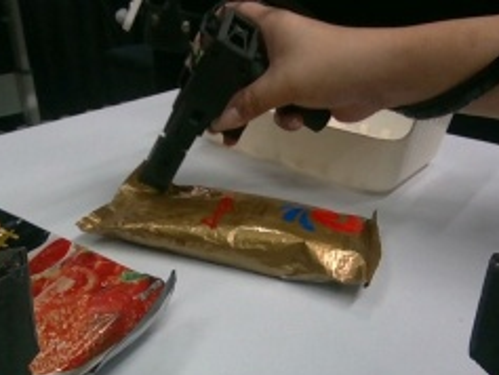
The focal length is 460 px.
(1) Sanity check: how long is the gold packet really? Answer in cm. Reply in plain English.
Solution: 18.7 centimetres.
